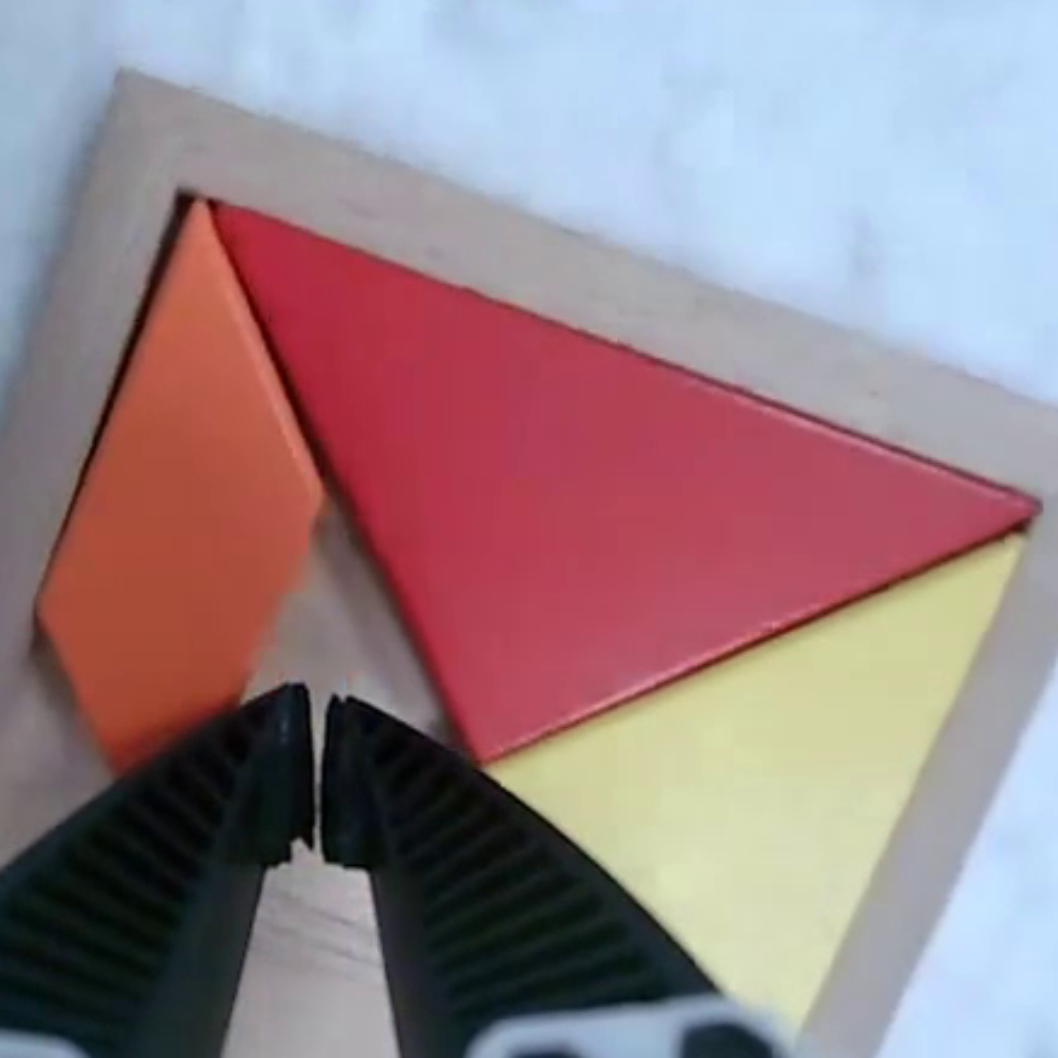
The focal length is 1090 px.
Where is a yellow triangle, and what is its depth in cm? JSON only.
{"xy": [756, 797], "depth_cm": 12.4}
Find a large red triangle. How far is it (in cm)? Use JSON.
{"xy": [565, 509], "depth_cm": 11.9}
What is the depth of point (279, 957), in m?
0.134
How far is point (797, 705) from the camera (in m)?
0.122
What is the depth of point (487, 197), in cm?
11.5
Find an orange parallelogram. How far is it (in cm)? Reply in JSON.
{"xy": [187, 492], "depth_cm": 11.9}
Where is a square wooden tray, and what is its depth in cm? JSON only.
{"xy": [20, 589], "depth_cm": 12.3}
